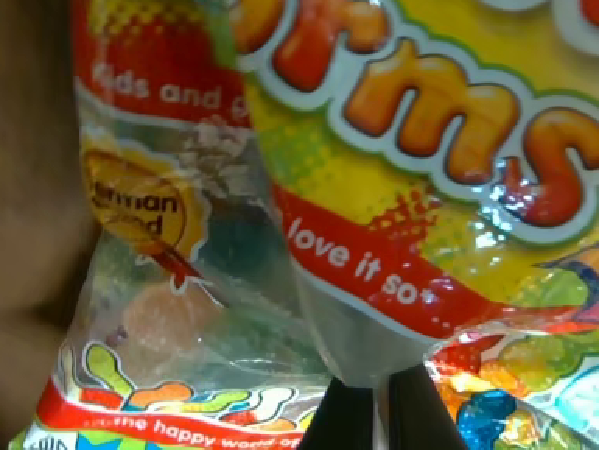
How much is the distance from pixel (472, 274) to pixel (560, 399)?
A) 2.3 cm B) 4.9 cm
B
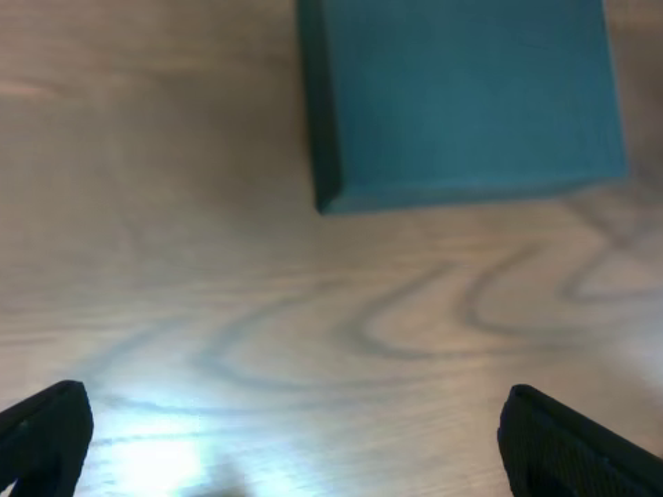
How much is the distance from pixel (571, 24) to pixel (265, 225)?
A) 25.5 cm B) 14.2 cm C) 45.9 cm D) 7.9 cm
A
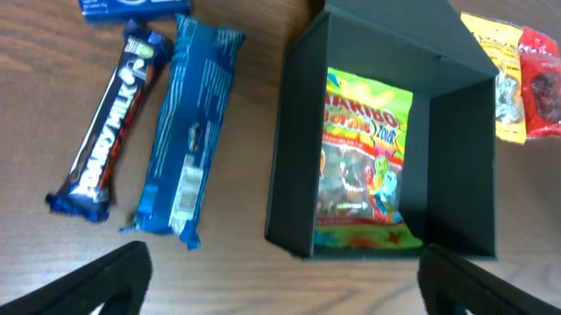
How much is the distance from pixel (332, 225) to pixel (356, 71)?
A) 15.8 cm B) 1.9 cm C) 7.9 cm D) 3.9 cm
A
